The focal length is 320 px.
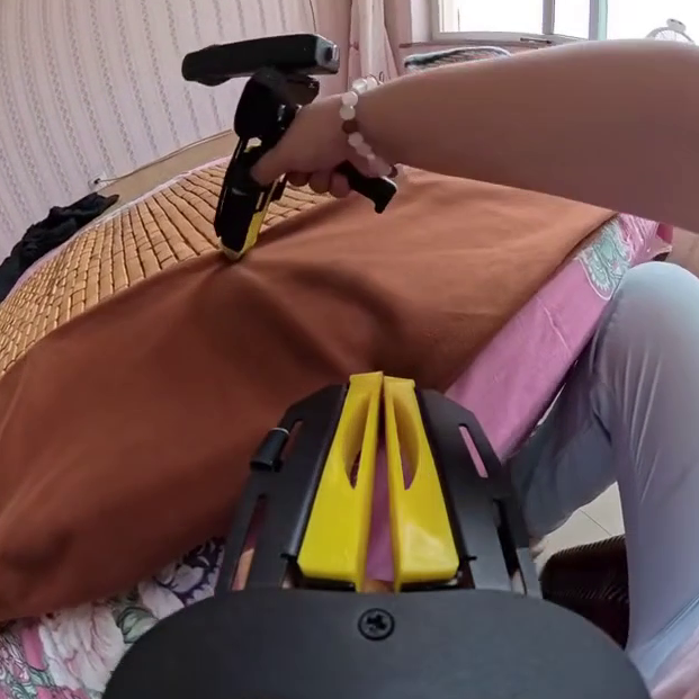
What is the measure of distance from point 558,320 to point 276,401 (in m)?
0.29

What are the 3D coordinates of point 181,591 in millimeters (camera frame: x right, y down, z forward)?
(-117, 155, 156)

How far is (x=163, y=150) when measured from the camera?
5.769 feet

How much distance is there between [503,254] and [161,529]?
1.231 ft

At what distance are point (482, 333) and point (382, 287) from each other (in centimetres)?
9.5

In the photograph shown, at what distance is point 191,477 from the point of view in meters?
0.17

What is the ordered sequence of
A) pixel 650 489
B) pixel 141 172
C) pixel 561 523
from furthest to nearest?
pixel 141 172 > pixel 561 523 > pixel 650 489

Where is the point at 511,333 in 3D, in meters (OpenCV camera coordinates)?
(0.144, -0.016, 0.260)

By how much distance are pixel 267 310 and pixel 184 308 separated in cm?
10.5

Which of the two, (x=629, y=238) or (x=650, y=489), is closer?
(x=650, y=489)

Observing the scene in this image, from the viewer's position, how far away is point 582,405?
1.310ft

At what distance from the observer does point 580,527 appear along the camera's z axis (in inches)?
24.72

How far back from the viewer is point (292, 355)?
23.8 centimetres

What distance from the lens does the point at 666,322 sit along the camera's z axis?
25.5cm

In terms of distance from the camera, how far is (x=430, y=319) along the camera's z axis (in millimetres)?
242

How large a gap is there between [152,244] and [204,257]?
0.30 meters

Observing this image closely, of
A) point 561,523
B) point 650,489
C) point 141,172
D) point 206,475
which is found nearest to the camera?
point 206,475

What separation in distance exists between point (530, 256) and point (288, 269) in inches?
10.01

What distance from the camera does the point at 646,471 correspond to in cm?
25.5

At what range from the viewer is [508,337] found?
258mm

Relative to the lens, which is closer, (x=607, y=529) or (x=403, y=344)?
(x=403, y=344)

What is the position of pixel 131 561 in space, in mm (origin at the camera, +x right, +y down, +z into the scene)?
(-141, 125, 144)

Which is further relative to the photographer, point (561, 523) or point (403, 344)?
point (561, 523)
